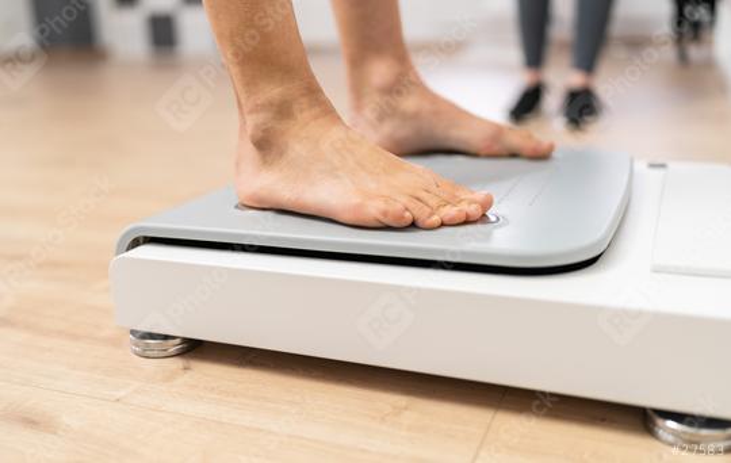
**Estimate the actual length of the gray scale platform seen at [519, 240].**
around 0.422 m

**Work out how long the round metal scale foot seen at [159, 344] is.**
around 0.057 m

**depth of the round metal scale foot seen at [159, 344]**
around 1.010 m

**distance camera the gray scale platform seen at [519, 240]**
around 0.912 m

